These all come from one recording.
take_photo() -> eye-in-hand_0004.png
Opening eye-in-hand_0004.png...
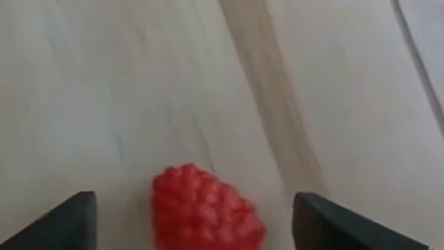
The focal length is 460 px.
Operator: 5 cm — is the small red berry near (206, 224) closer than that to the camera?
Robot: No.
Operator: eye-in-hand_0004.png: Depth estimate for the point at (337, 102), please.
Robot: Around 12.3 cm.
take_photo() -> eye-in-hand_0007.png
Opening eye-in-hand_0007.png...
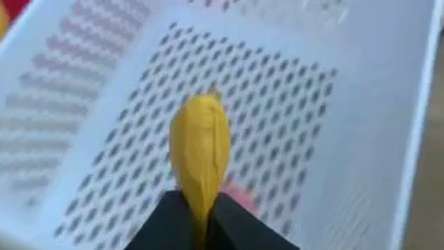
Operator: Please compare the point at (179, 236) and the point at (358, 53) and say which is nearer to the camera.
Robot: The point at (179, 236).
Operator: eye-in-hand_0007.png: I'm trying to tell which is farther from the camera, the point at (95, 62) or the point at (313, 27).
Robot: The point at (313, 27).
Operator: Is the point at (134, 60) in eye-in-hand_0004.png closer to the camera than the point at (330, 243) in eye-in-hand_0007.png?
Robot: Yes.
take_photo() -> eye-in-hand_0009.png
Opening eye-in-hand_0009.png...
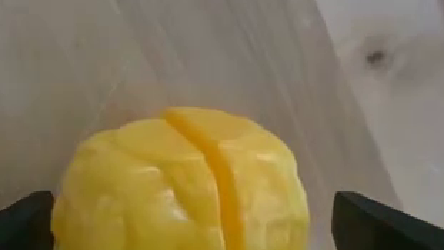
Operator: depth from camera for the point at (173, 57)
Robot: Around 11.0 cm.
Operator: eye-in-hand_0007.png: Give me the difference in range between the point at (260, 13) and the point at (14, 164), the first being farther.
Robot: Around 8.8 cm.
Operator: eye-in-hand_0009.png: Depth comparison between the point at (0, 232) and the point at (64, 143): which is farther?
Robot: The point at (64, 143).
